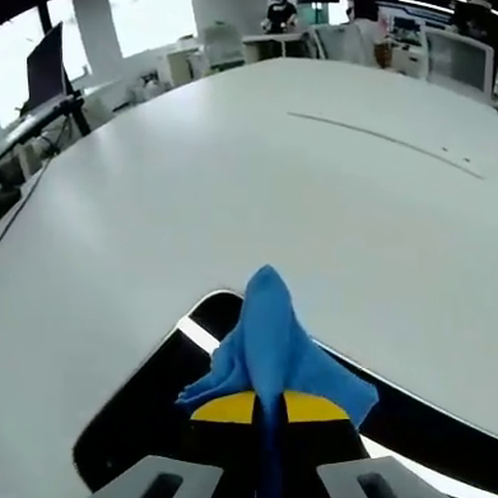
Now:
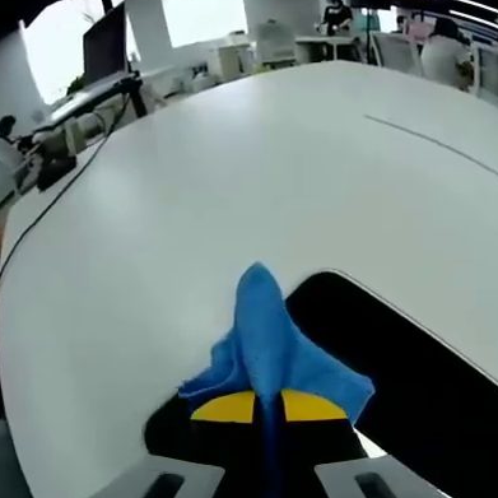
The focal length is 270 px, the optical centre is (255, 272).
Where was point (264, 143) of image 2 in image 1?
[189, 157]
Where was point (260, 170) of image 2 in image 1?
[182, 188]
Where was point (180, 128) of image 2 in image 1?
[114, 148]
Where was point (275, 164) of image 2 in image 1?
[197, 180]
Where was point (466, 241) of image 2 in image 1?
[402, 240]
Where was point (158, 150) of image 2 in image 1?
[92, 176]
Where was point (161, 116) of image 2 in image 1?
[100, 136]
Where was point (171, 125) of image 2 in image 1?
[107, 146]
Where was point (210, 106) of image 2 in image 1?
[146, 121]
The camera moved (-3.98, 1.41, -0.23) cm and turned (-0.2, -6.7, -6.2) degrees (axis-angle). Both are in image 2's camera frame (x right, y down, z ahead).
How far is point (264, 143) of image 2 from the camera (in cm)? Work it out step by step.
Same point in image 1: (189, 157)
Lens distortion: too large to triangulate
Depth ≈ 31.1 cm
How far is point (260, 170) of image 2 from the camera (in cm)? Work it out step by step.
Same point in image 1: (182, 188)
Lens distortion: too large to triangulate
Depth ≈ 26.9 cm
